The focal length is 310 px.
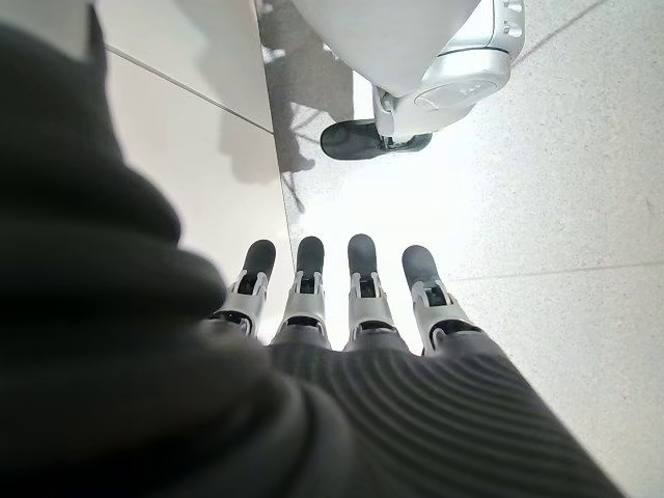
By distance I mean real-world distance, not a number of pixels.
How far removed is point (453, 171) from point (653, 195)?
30.9 centimetres

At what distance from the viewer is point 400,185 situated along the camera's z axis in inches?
21.15

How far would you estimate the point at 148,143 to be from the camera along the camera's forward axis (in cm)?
19.3

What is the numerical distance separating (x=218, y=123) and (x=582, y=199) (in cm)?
57.0

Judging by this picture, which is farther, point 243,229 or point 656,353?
point 656,353

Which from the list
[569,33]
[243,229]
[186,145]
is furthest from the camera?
[569,33]

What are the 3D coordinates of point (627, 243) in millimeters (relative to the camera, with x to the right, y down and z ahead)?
(526, -14, 495)

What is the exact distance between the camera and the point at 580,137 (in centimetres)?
48.0

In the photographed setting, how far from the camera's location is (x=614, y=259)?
1.652ft

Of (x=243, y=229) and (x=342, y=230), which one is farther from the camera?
(x=342, y=230)

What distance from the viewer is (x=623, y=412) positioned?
54.6cm

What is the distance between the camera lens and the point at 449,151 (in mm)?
515

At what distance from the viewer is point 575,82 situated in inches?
18.38

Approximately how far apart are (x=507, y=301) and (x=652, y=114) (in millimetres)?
359

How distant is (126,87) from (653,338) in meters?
0.815

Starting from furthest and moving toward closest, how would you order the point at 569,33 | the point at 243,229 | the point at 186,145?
the point at 569,33 > the point at 243,229 > the point at 186,145

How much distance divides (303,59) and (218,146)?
330 mm

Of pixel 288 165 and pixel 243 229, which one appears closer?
pixel 243 229

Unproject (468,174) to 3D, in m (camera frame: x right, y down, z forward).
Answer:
(0.273, -0.129, 0.517)

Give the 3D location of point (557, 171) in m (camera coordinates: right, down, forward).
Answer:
(0.406, -0.129, 0.495)

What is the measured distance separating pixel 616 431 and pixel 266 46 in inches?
36.82

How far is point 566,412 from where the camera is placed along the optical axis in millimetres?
567

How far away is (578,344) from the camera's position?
54.0cm
